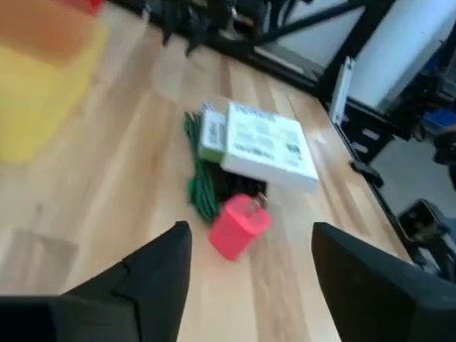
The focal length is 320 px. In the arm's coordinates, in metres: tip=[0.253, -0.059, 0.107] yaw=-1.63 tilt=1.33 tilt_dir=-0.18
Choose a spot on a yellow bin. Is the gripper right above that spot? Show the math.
Yellow bin: at (6, 127)
Spot straight below the gripper: below the picture
Error right in the picture ≈ -0.136 m
Error up in the picture ≈ 0.118 m
Picture right, in the arm's axes = (cos(yaw), sin(yaw)) = (cos(-1.63), sin(-1.63)) = (-0.059, -0.998)
Picture up, in the arm's axes = (-sin(yaw), cos(yaw)) = (0.998, -0.059)
Move = error right × picture right + error up × picture up = -0.136 × (-0.059, -0.998) + 0.118 × (0.998, -0.059) = (0.126, 0.129) m
Target = tip + move = (0.253, -0.059) + (0.126, 0.129) = (0.379, 0.070) m
Length of the move = √(0.126² + 0.129²) = 0.180 m
Lined up (within 0.02 m)? 0.180 ≥ 0.02, so no
